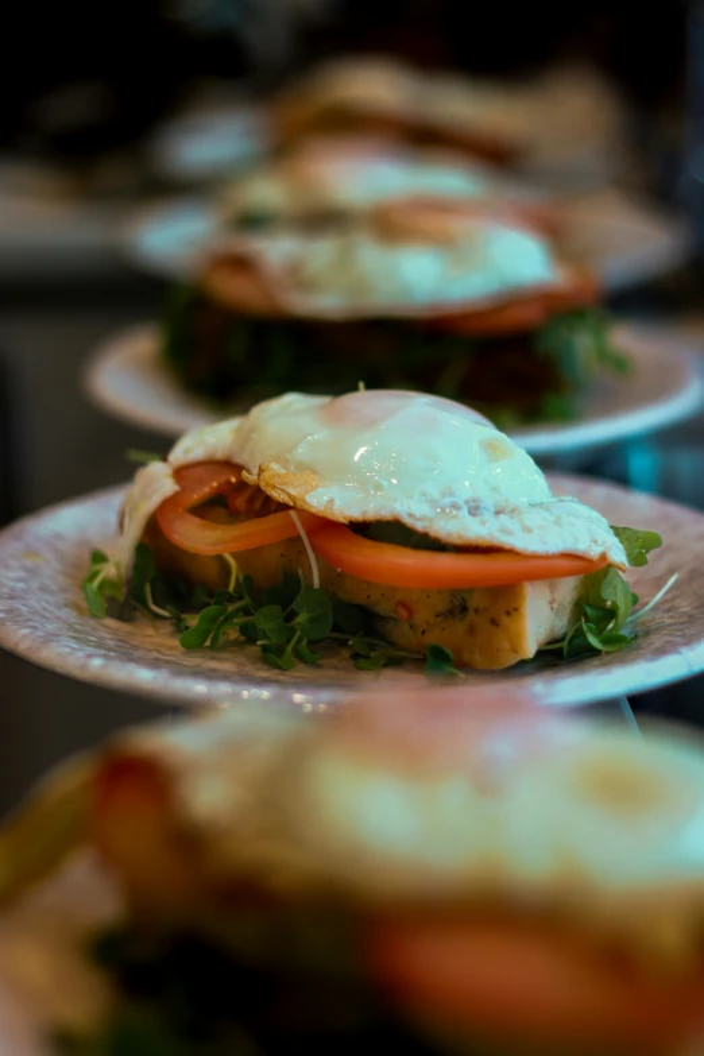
- What size is the tomato slice near x=437, y=564 along its longest edge?
- Estimated 2.8 inches.
- I'm curious how long the open-faced sandwich near x=368, y=537 is.
- My estimate is 5.3 inches.
- Please estimate how far the open-faced sandwich near x=368, y=537 lies from the fried egg near x=389, y=472.
- Around 0.8 inches, point to point.
